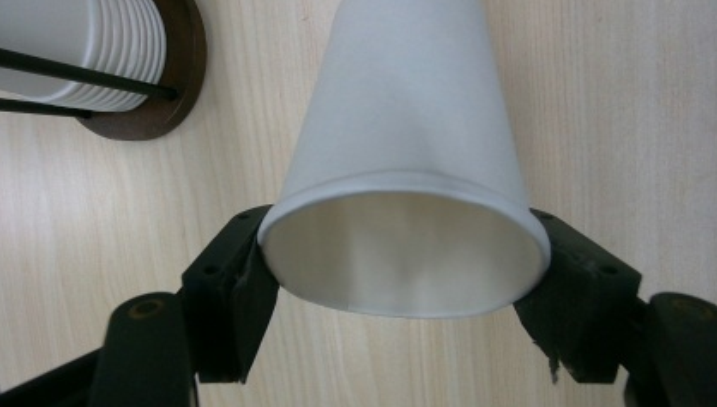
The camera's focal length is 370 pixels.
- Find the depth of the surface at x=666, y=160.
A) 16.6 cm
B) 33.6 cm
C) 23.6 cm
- A
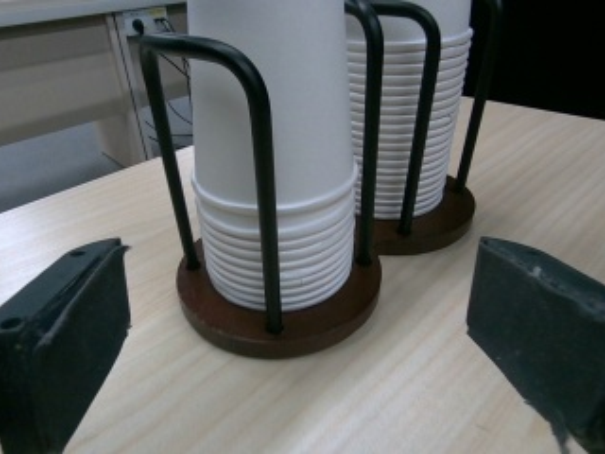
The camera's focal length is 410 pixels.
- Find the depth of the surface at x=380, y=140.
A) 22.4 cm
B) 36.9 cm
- A
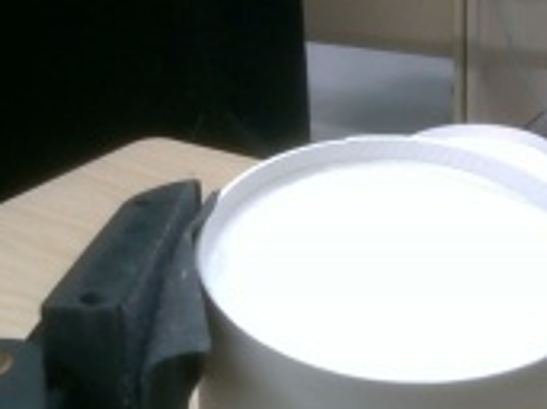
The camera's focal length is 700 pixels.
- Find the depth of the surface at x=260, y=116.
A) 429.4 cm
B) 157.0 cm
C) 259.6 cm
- B
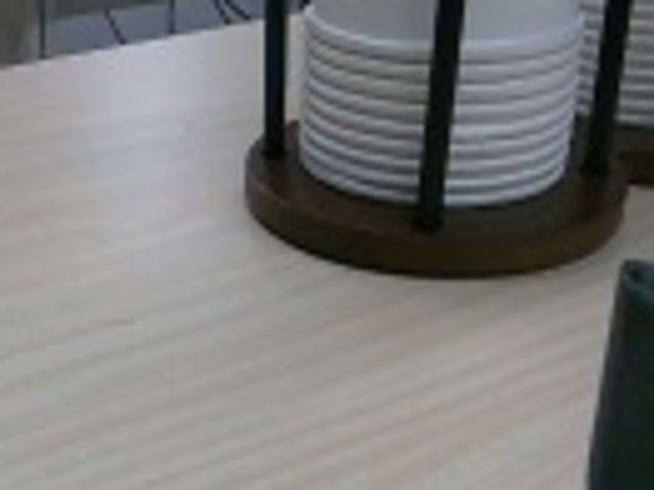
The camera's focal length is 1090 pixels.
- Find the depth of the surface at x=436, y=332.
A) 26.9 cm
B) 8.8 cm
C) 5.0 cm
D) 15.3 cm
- A
